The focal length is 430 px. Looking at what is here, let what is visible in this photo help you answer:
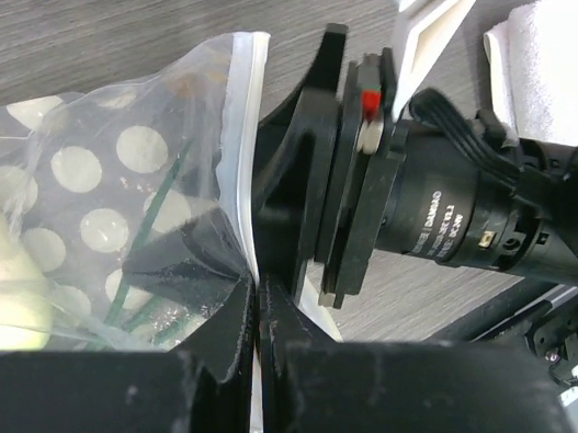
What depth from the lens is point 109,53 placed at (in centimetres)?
27.1

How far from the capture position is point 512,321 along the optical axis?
0.44 meters

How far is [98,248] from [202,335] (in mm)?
222

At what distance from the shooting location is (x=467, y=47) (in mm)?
378

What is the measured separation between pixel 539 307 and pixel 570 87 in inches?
8.85

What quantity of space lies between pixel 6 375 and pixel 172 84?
0.28 metres

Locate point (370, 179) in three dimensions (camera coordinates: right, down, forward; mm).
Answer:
(27, -12, 144)

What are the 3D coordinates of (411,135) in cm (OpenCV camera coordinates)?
(4.6, -3.0, 16.3)

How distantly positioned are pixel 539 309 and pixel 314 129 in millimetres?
431

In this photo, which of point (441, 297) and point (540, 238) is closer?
point (540, 238)

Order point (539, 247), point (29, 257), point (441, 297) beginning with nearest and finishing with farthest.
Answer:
point (539, 247)
point (29, 257)
point (441, 297)

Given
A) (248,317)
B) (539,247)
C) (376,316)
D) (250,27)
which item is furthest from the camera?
(376,316)

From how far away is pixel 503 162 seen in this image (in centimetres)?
15.8

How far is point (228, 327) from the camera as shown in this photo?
0.302 feet

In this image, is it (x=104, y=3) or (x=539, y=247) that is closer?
(x=539, y=247)

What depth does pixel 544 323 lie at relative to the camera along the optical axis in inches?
17.46

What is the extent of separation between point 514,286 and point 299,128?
1.321ft

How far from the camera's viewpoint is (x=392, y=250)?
0.581ft

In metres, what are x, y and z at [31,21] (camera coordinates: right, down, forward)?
(-0.155, -0.118, 0.253)

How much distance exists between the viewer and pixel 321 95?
4.88 inches

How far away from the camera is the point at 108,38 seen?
10.62 inches

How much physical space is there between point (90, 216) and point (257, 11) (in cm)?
18.3

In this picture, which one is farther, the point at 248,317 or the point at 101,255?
the point at 101,255
